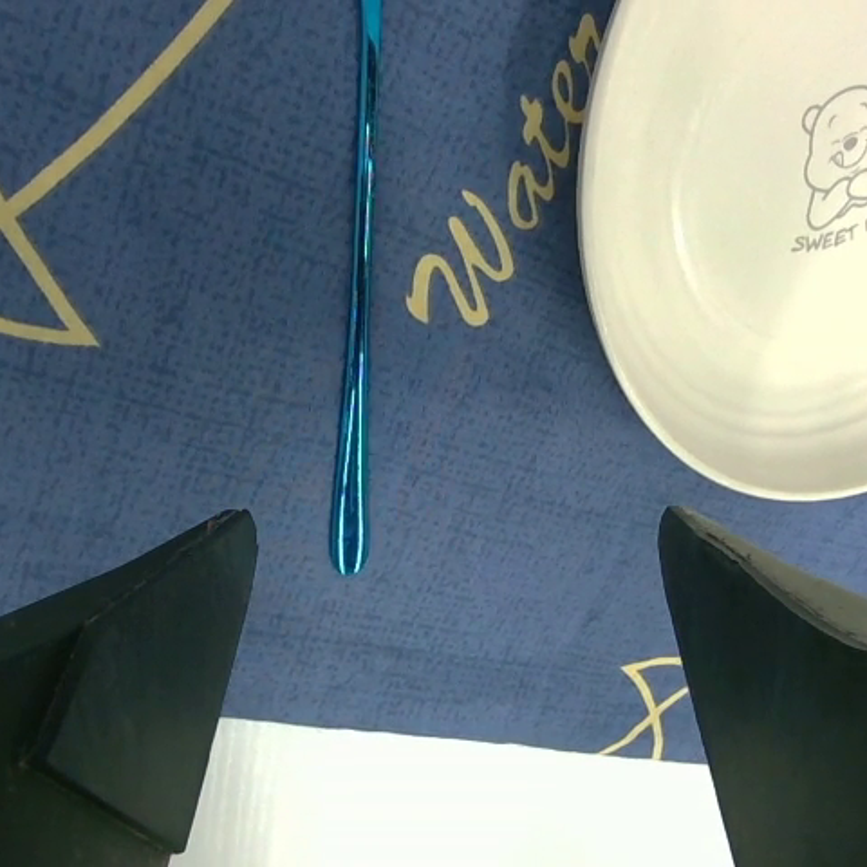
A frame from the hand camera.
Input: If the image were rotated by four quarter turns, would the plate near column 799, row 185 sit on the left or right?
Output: Right
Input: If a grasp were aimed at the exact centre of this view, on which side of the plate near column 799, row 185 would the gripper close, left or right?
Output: Left
